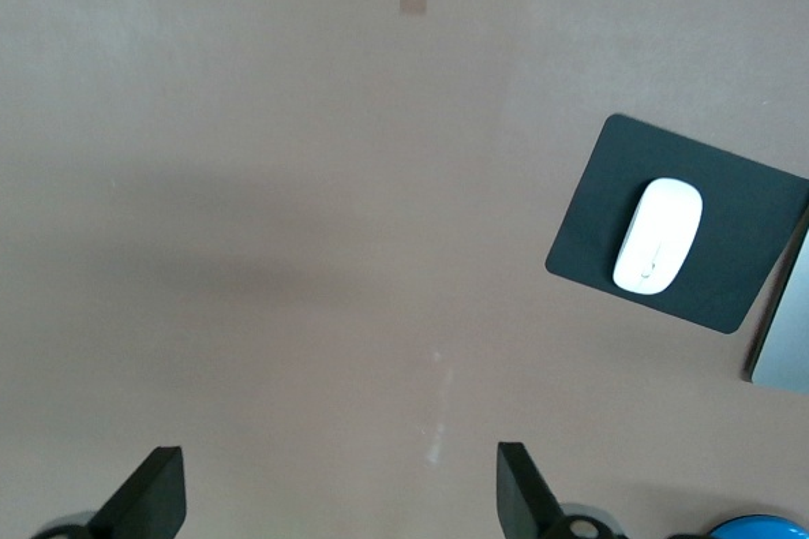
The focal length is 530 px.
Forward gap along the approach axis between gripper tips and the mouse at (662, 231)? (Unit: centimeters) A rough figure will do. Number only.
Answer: 32
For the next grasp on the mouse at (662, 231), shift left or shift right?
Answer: right
